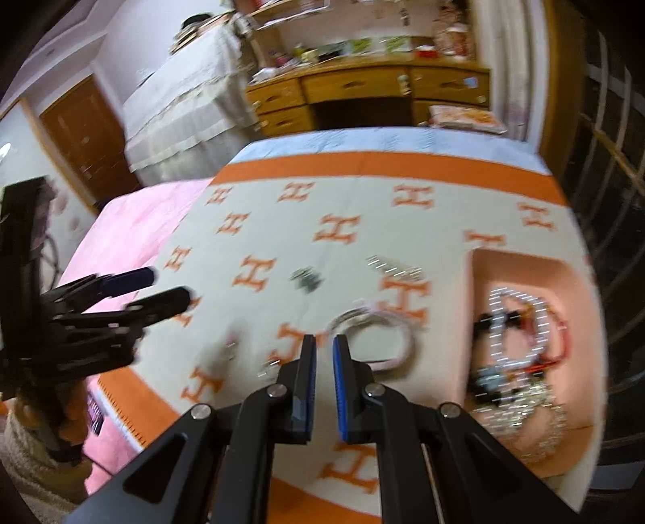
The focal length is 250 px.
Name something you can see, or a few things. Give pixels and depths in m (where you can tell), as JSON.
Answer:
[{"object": "pink tray", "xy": [471, 323]}, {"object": "silver bangle", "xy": [375, 338]}, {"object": "small brooch", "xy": [307, 277], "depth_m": 0.255}, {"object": "hair clip", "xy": [393, 268], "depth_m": 0.241}]

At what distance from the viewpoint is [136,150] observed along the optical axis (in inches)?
58.33

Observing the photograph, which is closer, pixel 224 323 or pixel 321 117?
pixel 224 323

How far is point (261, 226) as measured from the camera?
334mm

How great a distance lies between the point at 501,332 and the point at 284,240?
262mm

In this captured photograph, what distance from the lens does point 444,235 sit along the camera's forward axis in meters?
0.25

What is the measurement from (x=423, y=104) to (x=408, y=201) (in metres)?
0.86

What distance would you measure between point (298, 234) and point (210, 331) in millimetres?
159

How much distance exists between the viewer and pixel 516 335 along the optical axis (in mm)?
164

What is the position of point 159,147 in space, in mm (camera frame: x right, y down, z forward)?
(-1233, -981, 1359)

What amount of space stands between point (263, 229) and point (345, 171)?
6.06 inches

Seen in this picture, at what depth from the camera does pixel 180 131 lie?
1199mm

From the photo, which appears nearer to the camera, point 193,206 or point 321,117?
point 193,206

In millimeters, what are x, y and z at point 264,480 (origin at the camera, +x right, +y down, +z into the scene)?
(-15, 52, 46)

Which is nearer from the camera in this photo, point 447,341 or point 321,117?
point 447,341

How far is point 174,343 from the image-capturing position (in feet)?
0.86

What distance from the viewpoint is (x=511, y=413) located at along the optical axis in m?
0.12

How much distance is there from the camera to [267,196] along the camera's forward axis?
37.5cm
